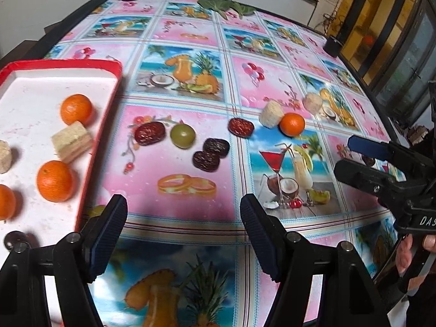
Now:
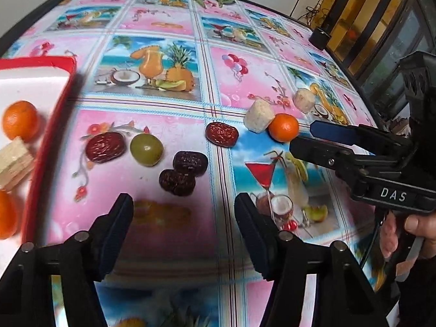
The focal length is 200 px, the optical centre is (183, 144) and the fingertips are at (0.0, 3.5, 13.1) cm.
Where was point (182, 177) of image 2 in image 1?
[210, 156]
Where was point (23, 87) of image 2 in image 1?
[71, 85]
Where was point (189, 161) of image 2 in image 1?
[215, 145]
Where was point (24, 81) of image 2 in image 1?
[72, 80]
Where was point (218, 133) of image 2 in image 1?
[238, 126]
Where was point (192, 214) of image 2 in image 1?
[216, 186]
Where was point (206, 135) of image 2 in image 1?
[229, 128]
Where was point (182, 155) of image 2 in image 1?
[210, 141]
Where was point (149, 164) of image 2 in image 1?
[184, 147]
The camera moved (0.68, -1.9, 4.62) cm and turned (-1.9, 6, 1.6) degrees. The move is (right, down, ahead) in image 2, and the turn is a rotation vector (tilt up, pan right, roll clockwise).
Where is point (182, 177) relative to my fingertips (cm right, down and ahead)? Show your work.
In image 1: (210, 156)
Lens distortion: small
Without the rotation = (210, 156) rotated by (1.9, -6, -1.6) degrees = (189, 149)
Shift in y = 149 - 177 = -28 px
Pixels from centre = 149 - 144 = 5 px
Depth = (focal length · move down - pixels from centre · move ahead) / shift = (200 · (-1.9) - 5 · 4.62) / (-28) = (-380 - 23.1) / (-28) = -403.1 / (-28) = 14.4 cm
Right of the camera = (x - centre x) · depth / focal length = (182 - 183) · 14.4 / 200 = -0.1 cm
Down from the camera = (y - centre y) · depth / focal length = (177 - 144) · 14.4 / 200 = 2.4 cm
Offset = (right, down, depth) - fingertips = (-0.1, 2.4, 14.4) - (0.0, 3.5, 13.1) = (-0.1, -1.1, 1.3) cm
Between the fingers? no
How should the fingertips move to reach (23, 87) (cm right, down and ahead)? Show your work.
In image 1: (71, 85)
Lens distortion: too large to triangulate
Estimated depth ≈ 16.7 cm
Right of the camera ≈ -18.3 cm
Down from the camera ≈ -6.5 cm
Offset = (right, down, depth) - fingertips = (-18.3, -6.5, 16.7) - (0.0, 3.5, 13.1) = (-18.3, -10.0, 3.6) cm
Between the fingers? no
